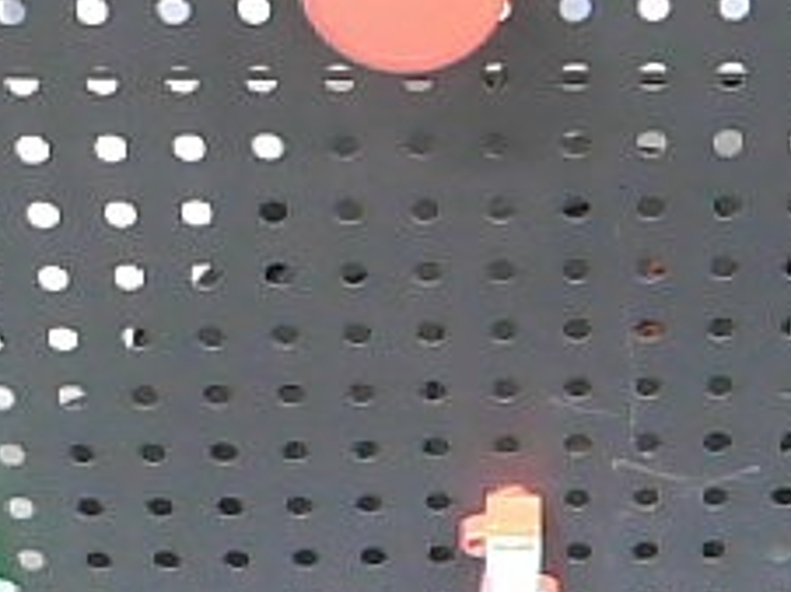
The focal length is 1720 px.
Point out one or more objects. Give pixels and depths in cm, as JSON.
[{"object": "black perforated pegboard panel", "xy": [372, 47], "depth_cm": 31.7}]
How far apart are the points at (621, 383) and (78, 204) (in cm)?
12.3
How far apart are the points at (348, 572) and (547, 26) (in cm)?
15.0
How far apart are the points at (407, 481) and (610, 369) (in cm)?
5.5
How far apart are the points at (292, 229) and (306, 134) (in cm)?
2.3
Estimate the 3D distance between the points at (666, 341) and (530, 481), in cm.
4.9
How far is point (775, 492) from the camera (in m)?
0.40
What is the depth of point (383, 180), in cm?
35.7
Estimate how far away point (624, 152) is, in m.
0.35
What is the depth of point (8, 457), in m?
0.39
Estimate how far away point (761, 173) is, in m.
0.36
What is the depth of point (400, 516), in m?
0.40
